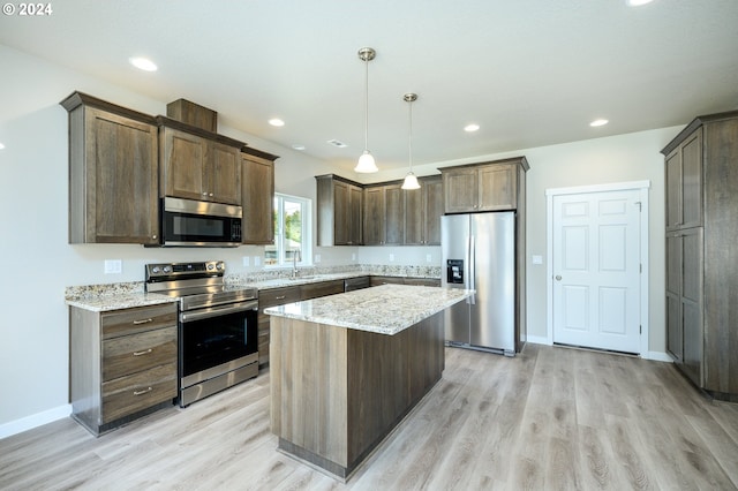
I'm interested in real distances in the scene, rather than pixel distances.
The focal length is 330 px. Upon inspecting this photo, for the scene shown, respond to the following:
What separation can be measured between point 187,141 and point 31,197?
3.92 feet

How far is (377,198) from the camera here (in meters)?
5.76

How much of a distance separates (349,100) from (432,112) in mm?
899

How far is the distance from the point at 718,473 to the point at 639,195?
3.12 m

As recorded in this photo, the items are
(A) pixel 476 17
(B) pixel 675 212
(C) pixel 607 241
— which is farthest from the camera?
(C) pixel 607 241

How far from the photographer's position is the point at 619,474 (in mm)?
1978

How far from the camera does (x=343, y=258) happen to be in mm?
5828

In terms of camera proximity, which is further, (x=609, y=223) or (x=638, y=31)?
(x=609, y=223)

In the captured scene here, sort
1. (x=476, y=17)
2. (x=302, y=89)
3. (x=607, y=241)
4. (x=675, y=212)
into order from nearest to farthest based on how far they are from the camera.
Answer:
(x=476, y=17) → (x=302, y=89) → (x=675, y=212) → (x=607, y=241)

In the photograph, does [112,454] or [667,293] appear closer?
[112,454]

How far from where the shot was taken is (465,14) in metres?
2.02

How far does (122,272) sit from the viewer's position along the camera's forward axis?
9.66ft

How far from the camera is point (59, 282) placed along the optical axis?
2.60 m

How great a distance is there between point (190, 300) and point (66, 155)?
1.51 m

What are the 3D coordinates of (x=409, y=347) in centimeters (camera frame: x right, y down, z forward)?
(33, 83, 270)

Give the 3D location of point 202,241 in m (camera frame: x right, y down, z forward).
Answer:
(-1.62, -0.04, 3.22)

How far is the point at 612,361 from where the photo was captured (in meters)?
3.95

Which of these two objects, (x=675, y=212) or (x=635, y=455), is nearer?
(x=635, y=455)

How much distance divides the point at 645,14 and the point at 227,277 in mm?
4164

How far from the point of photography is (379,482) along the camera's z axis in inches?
75.4

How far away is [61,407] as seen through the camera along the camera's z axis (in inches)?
103

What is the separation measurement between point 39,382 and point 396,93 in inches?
146

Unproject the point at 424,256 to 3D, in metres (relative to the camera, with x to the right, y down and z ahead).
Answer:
(0.95, 0.19, 5.63)
